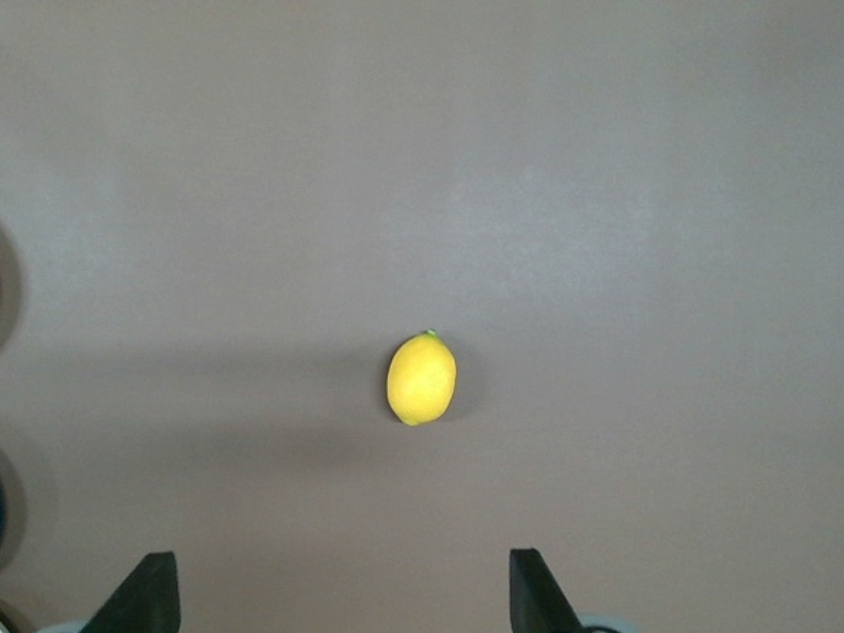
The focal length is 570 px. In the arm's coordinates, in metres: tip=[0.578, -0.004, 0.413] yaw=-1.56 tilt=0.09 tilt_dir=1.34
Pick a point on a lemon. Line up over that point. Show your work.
Lemon: at (423, 371)
Where the gripper would land: (403, 380)
Gap right in the picture ≈ 0.019 m
Gap up in the picture ≈ 0.009 m
Picture right, in the arm's axes = (cos(yaw), sin(yaw)) = (cos(-1.56), sin(-1.56)) = (0.011, -1.000)
Picture up, in the arm's axes = (-sin(yaw), cos(yaw)) = (1.000, 0.011)
Move = gap right × picture right + gap up × picture up = 0.019 × (0.011, -1.000) + 0.009 × (1.000, 0.011) = (0.009, -0.019) m
Target = tip + move = (0.578, -0.004) + (0.009, -0.019) = (0.587, -0.023) m
Length of the move = √(0.009² + (-0.019)²) = 0.021 m
Lined up before moving (within 0.02 m)? 0.021 ≥ 0.02, so no
